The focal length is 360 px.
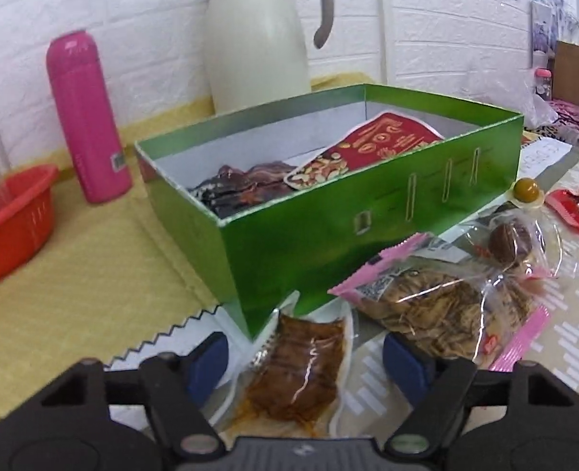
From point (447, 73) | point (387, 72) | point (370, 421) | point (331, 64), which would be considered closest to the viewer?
point (370, 421)

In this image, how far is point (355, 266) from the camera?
193mm

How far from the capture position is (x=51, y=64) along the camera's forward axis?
28.6 cm

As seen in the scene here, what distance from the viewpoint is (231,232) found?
14.2 cm

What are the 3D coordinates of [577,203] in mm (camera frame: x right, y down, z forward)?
(244, -31, 232)

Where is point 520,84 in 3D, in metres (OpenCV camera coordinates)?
(0.564, -0.384, 0.697)

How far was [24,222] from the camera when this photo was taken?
0.859 feet

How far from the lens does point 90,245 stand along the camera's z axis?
285 millimetres

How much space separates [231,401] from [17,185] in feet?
1.237

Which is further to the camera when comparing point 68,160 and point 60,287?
point 68,160

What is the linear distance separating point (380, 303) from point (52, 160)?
44.0 cm

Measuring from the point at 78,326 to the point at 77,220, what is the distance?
18.4cm

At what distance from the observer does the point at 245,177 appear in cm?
30.9

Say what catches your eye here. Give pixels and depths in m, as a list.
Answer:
- dark pack [238,185]: 0.289 m
- green box [343,221]: 0.174 m
- red snack pack [386,136]: 0.285 m
- brown vacuum-packed snack [299,366]: 0.129 m

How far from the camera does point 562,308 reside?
160 millimetres

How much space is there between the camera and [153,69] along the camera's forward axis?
0.427m

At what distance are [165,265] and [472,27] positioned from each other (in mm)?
966

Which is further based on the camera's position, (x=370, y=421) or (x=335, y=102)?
(x=335, y=102)
